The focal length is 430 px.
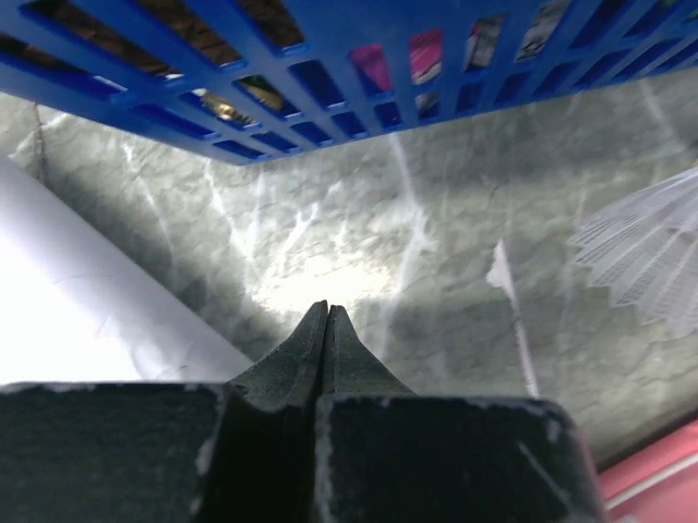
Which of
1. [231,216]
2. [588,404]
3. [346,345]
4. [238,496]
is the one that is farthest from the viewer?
[231,216]

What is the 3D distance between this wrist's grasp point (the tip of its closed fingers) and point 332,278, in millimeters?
52

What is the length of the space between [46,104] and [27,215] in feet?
0.29

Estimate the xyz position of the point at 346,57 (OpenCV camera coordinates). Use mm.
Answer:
(0, -54, 110)

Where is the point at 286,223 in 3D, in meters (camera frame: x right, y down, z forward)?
(-0.029, -0.019, 0.206)

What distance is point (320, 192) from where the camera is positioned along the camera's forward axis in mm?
203

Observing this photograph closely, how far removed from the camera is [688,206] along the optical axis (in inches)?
6.90

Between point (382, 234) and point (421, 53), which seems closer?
point (421, 53)

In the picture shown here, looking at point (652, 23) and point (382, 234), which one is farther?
point (382, 234)

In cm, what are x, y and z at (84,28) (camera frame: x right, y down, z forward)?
(-5.1, -4.6, 8.3)

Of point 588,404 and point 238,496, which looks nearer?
point 238,496

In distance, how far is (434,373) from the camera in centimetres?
19.0

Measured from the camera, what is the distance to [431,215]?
19.4 centimetres

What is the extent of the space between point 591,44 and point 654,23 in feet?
0.05

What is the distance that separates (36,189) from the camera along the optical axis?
7.50 inches

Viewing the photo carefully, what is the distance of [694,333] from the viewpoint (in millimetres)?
173

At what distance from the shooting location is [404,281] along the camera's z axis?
0.20 metres

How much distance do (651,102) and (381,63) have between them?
0.13 meters

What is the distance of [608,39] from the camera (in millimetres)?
126

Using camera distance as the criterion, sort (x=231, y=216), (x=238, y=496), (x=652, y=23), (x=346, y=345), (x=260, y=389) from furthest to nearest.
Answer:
1. (x=231, y=216)
2. (x=652, y=23)
3. (x=346, y=345)
4. (x=260, y=389)
5. (x=238, y=496)

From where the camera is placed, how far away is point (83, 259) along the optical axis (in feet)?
0.55

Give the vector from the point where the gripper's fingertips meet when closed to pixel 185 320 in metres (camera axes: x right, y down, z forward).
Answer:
(-0.058, 0.005, 0.020)

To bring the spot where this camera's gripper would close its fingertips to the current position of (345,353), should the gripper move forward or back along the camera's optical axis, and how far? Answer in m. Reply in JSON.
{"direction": "back", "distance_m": 0.051}

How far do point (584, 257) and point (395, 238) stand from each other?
0.08 metres

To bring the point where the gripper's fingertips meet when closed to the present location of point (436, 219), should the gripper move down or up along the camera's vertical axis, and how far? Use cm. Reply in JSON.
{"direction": "up", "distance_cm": 3.8}

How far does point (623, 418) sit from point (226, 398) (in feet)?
0.64

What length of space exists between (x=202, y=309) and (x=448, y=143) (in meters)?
0.14
